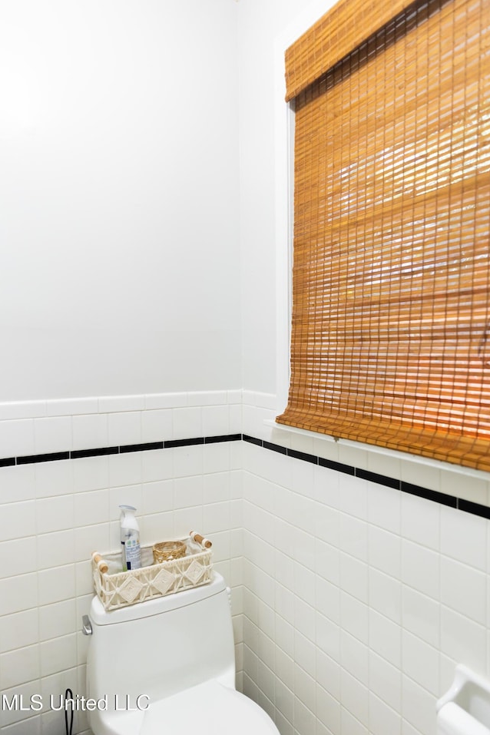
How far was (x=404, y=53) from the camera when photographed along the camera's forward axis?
1.06 meters

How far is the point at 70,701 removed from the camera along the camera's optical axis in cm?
146

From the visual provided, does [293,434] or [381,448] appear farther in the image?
[293,434]

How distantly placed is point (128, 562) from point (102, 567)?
0.09 meters

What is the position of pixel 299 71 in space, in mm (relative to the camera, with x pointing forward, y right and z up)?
(1366, 156, 851)

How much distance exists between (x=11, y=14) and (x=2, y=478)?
1332mm

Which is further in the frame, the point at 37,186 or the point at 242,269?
the point at 242,269

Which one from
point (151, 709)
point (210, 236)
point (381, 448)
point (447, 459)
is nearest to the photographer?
point (447, 459)

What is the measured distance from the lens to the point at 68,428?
1459mm

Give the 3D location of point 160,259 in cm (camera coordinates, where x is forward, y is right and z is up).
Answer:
(161, -29, 36)

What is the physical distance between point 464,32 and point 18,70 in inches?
46.8

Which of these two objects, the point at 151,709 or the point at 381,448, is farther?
the point at 151,709

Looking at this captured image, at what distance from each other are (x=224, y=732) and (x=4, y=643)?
0.67 meters

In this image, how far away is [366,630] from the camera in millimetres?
1193

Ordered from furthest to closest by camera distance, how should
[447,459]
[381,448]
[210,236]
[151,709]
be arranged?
[210,236]
[151,709]
[381,448]
[447,459]

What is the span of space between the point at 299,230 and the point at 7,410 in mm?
1007

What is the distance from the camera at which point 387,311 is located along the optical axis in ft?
3.67

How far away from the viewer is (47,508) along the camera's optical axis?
1.44 m

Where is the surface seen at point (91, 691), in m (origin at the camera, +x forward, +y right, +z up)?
(1.34, -0.43, -0.91)

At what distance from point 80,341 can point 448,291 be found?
1062 mm

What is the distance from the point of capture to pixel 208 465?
1707 mm

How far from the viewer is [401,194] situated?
1.07 m

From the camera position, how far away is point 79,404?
1474mm
